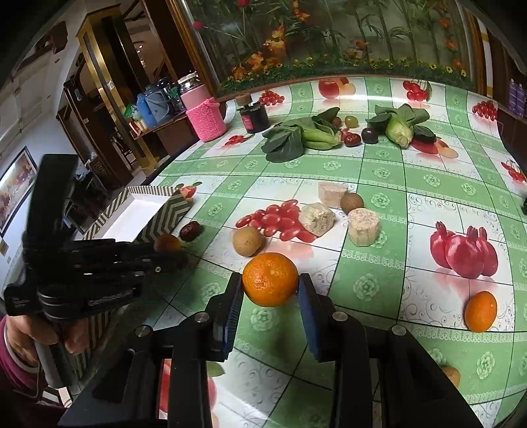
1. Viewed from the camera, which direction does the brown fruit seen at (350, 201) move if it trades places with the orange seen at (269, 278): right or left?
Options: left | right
left
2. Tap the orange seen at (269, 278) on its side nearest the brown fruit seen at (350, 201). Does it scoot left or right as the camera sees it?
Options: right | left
left
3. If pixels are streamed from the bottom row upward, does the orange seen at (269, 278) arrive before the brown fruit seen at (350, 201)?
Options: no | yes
yes
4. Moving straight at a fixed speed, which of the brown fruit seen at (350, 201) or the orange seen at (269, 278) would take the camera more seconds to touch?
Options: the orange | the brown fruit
the brown fruit
